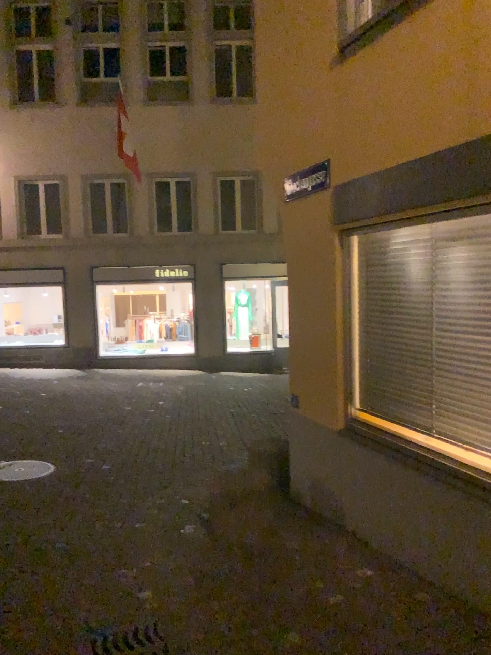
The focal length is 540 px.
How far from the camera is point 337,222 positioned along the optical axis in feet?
13.4

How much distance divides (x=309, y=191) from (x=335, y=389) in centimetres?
162

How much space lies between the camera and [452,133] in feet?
9.61

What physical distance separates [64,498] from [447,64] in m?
4.55

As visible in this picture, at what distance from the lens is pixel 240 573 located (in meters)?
3.51

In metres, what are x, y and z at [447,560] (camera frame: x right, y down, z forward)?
(1.15, 1.36, 3.09)

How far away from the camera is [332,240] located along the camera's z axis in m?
4.12

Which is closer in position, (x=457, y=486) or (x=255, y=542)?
(x=457, y=486)

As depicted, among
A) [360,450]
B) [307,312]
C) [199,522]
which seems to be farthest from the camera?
[307,312]

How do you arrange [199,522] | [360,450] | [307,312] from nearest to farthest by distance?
[360,450], [199,522], [307,312]

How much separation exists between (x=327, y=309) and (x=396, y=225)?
1.01 metres

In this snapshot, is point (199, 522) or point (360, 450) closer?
point (360, 450)

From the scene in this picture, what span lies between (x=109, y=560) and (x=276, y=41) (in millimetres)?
4553

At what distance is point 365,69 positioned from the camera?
3635 mm

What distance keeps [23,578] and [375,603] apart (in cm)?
222

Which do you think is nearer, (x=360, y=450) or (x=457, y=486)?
(x=457, y=486)

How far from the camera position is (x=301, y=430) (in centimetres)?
479

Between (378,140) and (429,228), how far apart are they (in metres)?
0.74

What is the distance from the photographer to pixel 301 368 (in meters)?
4.79

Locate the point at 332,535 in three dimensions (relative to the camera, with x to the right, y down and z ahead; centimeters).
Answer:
(65, 159, 404)

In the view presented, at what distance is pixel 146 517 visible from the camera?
15.0ft

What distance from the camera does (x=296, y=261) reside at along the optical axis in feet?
15.6

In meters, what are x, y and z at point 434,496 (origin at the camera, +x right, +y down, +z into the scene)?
(1.11, 1.03, 3.18)
